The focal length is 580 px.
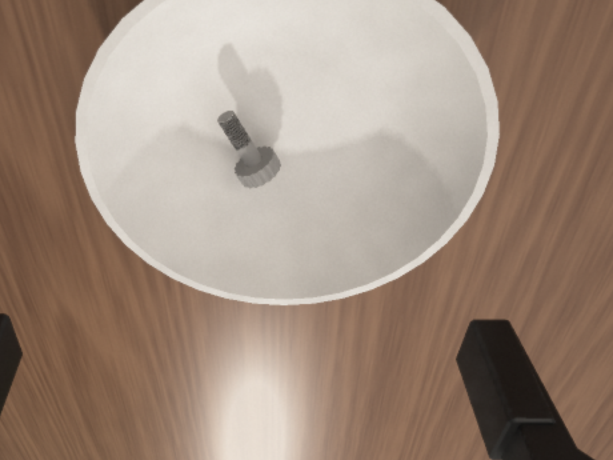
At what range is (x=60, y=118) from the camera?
18.3 centimetres

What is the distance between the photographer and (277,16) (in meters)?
0.16

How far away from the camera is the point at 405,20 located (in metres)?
0.15

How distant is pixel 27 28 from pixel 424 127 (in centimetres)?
12.2

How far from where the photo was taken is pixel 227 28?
0.526 feet

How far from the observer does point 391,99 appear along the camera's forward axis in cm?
17.9

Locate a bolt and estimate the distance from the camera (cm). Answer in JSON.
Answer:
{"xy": [253, 159], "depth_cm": 18.1}

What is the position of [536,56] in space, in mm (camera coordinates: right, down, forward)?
(66, -51, 178)

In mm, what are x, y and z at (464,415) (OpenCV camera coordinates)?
(79, 93, 308)

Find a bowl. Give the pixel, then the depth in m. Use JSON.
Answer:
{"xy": [305, 91], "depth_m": 0.177}

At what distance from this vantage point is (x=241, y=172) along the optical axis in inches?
7.20

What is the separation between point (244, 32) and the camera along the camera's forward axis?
163 millimetres

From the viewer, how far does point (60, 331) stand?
0.26m
